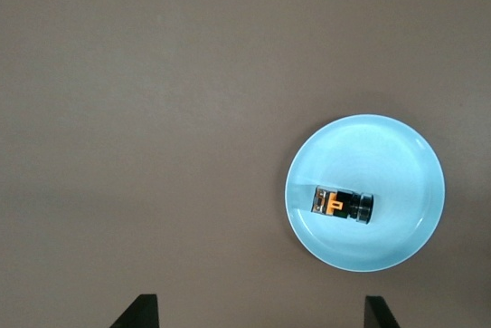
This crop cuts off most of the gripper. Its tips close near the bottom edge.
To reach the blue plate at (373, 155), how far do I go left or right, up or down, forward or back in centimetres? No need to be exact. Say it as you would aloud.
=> right twelve centimetres / up seven centimetres / forward twenty-six centimetres
